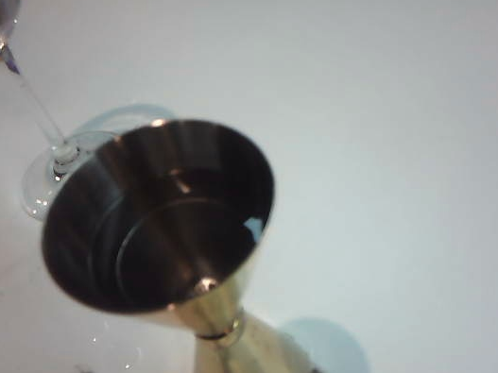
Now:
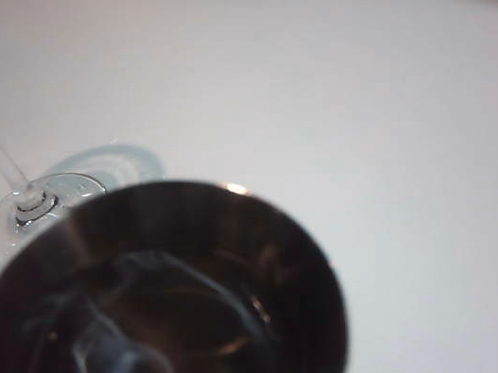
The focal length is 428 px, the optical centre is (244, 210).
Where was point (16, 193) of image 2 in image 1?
[54, 147]
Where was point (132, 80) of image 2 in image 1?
[146, 45]
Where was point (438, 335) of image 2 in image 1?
[429, 251]
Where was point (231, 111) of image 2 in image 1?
[240, 69]
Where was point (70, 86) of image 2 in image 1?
[88, 53]
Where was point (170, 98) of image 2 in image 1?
[183, 60]
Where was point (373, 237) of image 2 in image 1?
[373, 174]
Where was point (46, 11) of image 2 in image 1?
out of view
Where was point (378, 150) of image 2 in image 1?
[378, 98]
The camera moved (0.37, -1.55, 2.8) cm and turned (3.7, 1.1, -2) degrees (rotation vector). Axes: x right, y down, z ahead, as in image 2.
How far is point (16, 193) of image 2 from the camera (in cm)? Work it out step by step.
Same point in image 1: (54, 147)
Lens distortion: small
With the camera's turn undone = (54, 147) rotated by (-3.7, -1.1, 2) degrees = (47, 168)
Parallax in x = 47 - 16 = 31 px
Pixels from centre = 47 - 244 = -197 px
Depth = (focal length * move right - pixels from centre * move ahead) / parallax = (428 * 0.37 - (-197) * 2.8) / 31 = (158.36 - (-551.6)) / 31 = 709.96 / 31 = 22.9 cm
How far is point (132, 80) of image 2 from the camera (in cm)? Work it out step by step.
Same point in image 1: (146, 45)
Lens distortion: small
With the camera's turn undone = (146, 45) rotated by (-3.7, -1.1, 2) degrees = (145, 72)
Parallax in x = 145 - 132 = 13 px
Pixels from centre = 145 - 244 = -99 px
Depth = (focal length * move right - pixels from centre * move ahead) / parallax = (428 * 0.37 - (-99) * 2.8) / 13 = (158.36 - (-277.2)) / 13 = 435.56 / 13 = 33.5 cm
